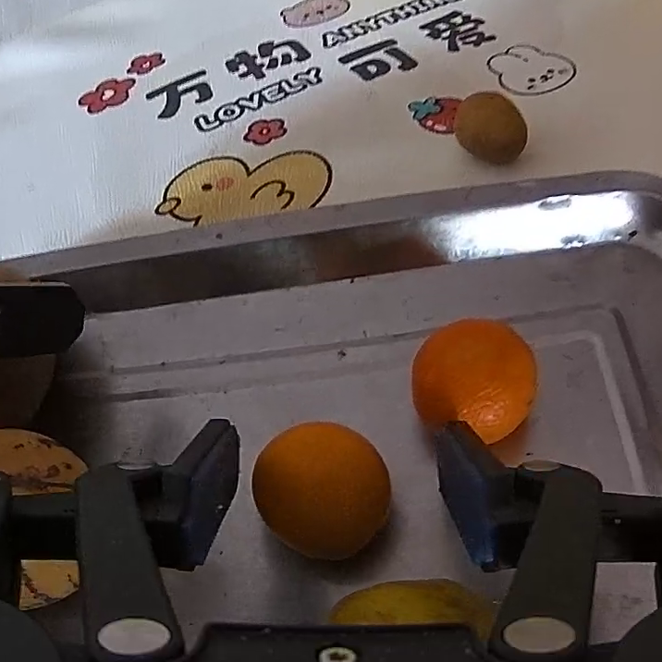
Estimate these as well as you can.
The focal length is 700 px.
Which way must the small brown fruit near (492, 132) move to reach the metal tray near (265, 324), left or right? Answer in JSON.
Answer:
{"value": "left"}
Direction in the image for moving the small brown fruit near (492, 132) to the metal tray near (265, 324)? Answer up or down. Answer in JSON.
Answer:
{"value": "down"}
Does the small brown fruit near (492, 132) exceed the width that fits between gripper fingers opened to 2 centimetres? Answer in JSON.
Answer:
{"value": true}
